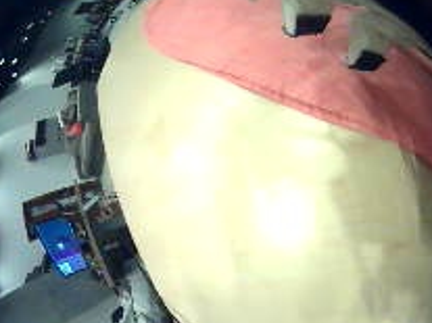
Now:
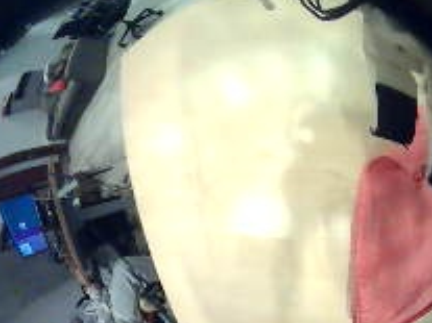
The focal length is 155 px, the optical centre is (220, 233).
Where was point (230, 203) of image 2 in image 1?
[134, 124]
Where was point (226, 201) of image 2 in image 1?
[133, 125]
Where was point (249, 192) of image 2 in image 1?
[138, 109]
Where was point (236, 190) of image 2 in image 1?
[134, 114]
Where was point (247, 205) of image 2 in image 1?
[139, 117]
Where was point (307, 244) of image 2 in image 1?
[169, 108]
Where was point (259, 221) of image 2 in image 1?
[145, 121]
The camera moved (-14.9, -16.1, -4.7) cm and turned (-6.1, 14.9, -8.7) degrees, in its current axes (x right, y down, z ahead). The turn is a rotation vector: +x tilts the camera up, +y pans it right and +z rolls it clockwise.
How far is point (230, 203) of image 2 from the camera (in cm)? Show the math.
Match in image 1: (134, 124)
Lens distortion: too large to triangulate
Depth ≈ 17.2 cm
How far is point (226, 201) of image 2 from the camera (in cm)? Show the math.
Match in image 1: (133, 125)
Lens distortion: too large to triangulate
Depth ≈ 17.4 cm
